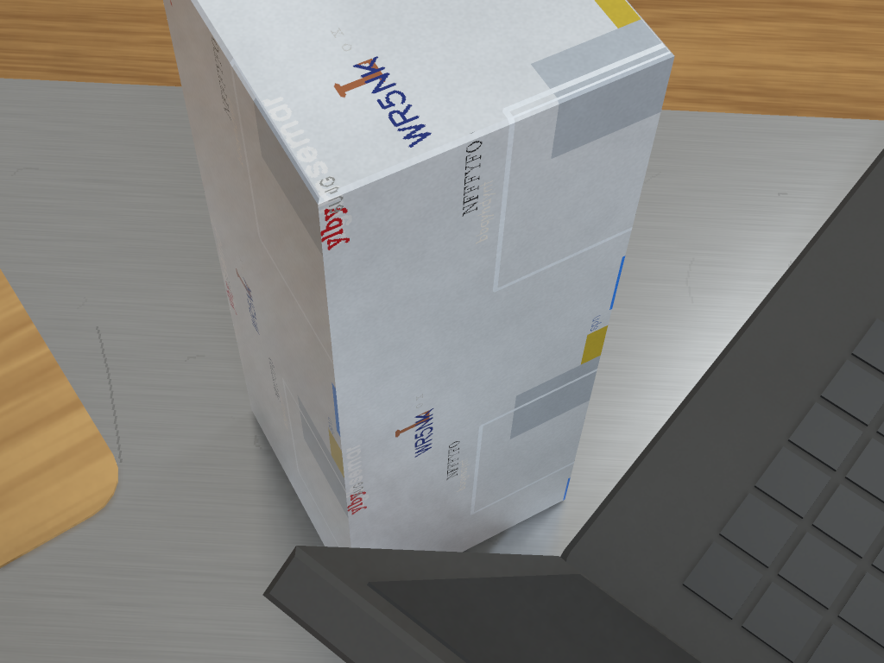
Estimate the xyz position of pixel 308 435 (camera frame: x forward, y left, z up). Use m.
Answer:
(0.316, 0.032, -0.025)

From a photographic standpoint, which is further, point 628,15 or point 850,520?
point 850,520

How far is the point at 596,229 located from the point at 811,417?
0.155 m

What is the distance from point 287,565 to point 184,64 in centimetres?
12.6

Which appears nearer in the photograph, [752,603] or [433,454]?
[433,454]

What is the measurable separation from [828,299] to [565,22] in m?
0.211

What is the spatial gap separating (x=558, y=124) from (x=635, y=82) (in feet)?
0.051

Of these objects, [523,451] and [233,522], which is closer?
[523,451]

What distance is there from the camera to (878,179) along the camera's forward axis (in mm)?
436

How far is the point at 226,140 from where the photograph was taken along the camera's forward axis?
255mm

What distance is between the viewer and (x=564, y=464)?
0.360 meters

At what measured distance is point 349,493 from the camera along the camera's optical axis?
30.2cm

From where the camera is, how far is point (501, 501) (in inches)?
14.12

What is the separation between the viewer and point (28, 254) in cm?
42.7

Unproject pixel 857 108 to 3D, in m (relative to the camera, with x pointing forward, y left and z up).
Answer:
(1.448, -0.461, 0.247)

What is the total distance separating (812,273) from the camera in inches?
16.34

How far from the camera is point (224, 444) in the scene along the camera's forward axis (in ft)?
1.287
